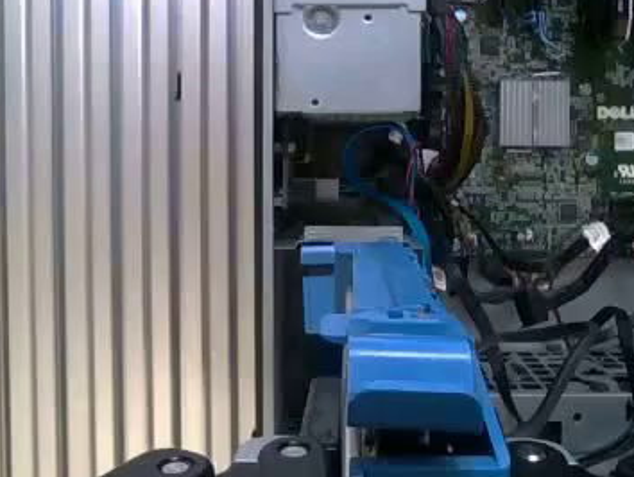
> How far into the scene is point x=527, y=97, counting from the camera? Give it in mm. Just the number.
430
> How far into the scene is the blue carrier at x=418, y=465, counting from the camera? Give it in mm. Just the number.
104
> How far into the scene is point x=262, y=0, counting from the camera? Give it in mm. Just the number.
294
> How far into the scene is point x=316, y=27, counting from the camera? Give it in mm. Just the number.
300
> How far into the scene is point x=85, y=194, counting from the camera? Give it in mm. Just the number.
481
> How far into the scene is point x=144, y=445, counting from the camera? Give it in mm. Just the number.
499
